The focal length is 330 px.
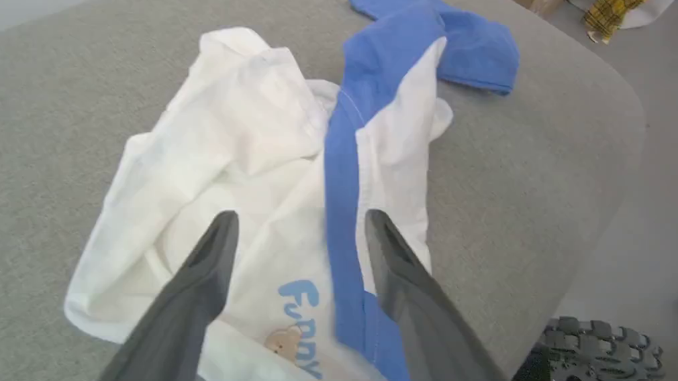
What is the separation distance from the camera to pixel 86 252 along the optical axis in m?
0.160

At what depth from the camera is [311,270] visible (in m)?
0.196

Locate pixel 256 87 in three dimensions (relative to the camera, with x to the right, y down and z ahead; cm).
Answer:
(-5.2, -6.4, 19.9)

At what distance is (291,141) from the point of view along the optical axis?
0.675 ft

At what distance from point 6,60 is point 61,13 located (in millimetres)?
72

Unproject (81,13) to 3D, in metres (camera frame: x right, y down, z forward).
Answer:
(-0.247, -0.170, 0.283)

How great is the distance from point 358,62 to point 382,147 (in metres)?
0.059

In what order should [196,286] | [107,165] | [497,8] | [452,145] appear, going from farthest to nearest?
[497,8], [452,145], [107,165], [196,286]

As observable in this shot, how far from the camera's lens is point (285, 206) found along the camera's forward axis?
194 mm

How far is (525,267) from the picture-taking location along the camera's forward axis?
0.236 m

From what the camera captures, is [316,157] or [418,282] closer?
[418,282]

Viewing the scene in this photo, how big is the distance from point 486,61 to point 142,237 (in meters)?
0.312

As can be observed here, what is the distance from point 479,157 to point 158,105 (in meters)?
0.256

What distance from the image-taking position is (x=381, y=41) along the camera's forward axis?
20.9 cm

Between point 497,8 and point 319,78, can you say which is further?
point 497,8

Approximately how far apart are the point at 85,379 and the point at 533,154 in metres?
0.344

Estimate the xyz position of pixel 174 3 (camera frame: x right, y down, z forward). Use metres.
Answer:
(-0.168, -0.192, 0.313)

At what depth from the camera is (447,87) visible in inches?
12.26

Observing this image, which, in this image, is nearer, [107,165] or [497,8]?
[107,165]

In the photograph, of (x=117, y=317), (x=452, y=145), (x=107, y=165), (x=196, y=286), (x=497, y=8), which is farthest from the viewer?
(x=497, y=8)

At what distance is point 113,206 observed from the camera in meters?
0.169

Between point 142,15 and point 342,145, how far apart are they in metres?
0.257

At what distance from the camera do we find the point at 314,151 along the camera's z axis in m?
0.210
